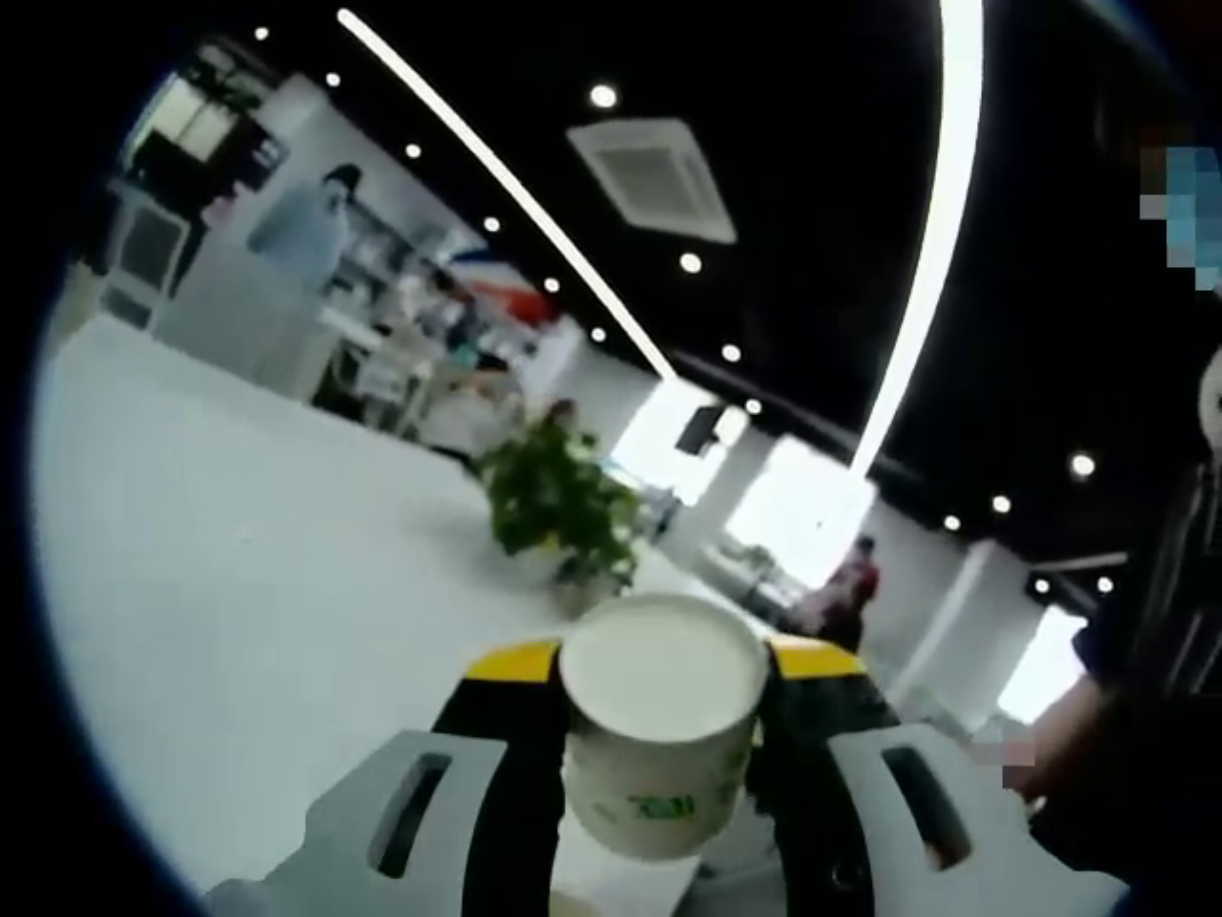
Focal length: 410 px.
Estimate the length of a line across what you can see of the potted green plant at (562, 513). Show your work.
Actual size ≈ 26.6 cm
Opposite edges: (508, 555), (613, 476)
Apparent size = √((613 − 508)² + (555 − 476)²) = 131 px
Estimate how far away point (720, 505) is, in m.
5.431
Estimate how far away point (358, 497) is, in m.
0.604
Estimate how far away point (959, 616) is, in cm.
378.8
